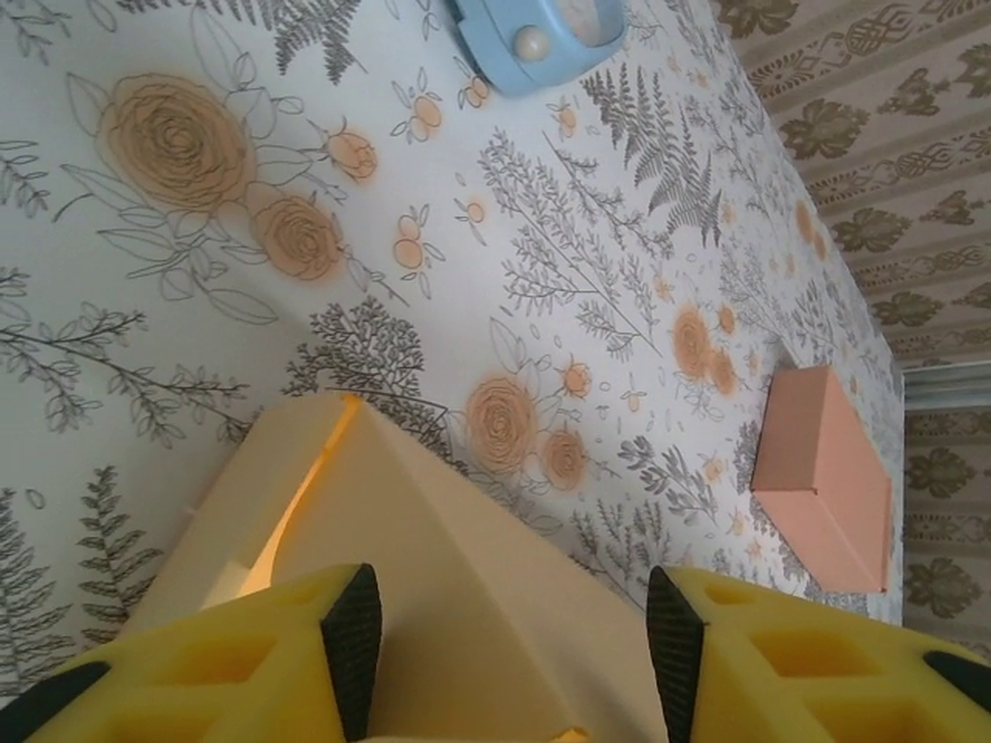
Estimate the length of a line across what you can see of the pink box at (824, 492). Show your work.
True size ≈ 17.1 cm
Endpoints: (771, 385), (874, 592)
Apparent size = sqrt((874 - 771)^2 + (592 - 385)^2) = 231 px
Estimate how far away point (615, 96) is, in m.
0.340
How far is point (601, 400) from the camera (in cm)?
29.8
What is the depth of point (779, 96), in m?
0.535
